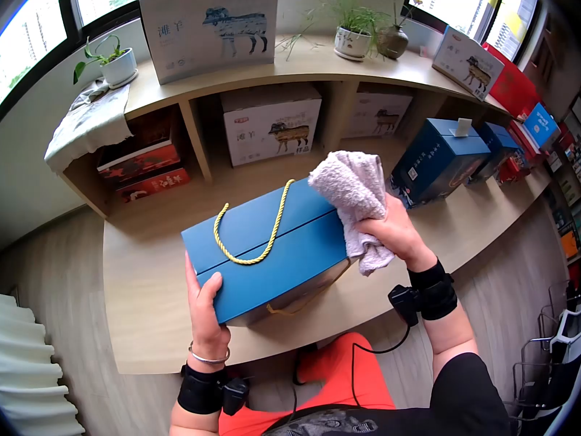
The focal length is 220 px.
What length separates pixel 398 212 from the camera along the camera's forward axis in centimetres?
29.4

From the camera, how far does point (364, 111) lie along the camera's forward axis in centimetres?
78.7

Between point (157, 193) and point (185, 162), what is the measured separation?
0.16 meters

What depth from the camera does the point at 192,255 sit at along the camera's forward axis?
299mm

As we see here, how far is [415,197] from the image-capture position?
2.346 feet

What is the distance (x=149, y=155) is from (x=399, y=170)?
877mm

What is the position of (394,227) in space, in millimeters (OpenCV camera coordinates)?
(142, 12, 282)

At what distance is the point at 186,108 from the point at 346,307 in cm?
70.9

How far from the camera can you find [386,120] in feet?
2.92

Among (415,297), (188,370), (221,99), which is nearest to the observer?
(188,370)

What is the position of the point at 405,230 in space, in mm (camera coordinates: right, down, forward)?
(160, 17, 279)

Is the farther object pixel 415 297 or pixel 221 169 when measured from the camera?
pixel 221 169

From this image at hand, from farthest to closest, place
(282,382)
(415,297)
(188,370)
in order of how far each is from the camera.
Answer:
(282,382) → (415,297) → (188,370)

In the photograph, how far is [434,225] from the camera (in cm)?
78.7

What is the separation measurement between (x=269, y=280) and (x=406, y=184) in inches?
26.33

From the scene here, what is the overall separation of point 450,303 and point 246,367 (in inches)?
31.75

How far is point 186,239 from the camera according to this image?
12.12 inches

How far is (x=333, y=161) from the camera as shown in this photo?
0.889ft

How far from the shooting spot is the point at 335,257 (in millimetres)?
324

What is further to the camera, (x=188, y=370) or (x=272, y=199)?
(x=272, y=199)

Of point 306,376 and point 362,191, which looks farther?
point 306,376

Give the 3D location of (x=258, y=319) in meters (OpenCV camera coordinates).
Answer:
(-0.093, 0.294, 0.596)

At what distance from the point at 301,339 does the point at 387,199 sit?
467mm
